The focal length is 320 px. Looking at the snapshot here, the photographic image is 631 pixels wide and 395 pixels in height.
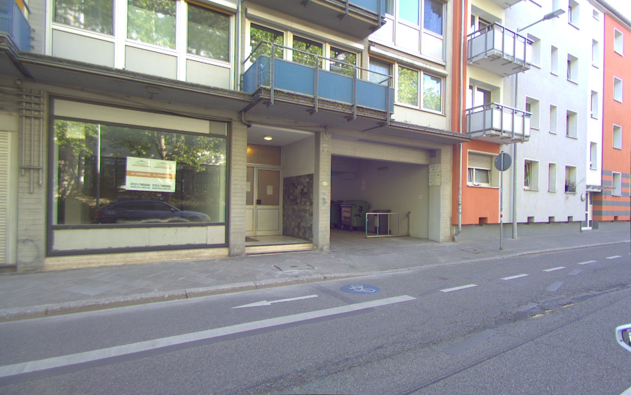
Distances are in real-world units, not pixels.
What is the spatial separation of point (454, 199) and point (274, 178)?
6812 millimetres

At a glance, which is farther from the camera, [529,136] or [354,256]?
[529,136]

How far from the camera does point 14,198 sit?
6141 millimetres

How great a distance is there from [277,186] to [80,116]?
6091 millimetres

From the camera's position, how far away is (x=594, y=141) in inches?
733

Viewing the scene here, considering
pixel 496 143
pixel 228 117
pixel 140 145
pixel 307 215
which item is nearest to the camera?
pixel 228 117

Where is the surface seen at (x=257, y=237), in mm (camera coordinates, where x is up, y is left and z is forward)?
(-1227, 2064, 11020)

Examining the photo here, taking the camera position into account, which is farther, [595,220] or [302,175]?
[595,220]

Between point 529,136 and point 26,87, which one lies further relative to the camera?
point 529,136

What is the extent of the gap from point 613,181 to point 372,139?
18.9m

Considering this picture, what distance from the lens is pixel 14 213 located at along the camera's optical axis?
6.11 m

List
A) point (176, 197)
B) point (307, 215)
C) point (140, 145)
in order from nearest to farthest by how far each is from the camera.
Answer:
1. point (307, 215)
2. point (140, 145)
3. point (176, 197)

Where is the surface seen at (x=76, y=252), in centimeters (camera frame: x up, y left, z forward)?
(-103, 498, 666)

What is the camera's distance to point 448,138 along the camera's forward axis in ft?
37.5

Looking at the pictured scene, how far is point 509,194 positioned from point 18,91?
1625cm

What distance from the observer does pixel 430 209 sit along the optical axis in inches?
491

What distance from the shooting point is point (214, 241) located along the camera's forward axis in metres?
8.00

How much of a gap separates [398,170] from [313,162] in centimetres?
579

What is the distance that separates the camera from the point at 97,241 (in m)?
6.86

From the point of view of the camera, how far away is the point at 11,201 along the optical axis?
614 centimetres

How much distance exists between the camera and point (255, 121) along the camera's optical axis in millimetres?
8551

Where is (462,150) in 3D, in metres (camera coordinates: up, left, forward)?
(1.82, -5.60, 12.50)

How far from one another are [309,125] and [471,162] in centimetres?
770
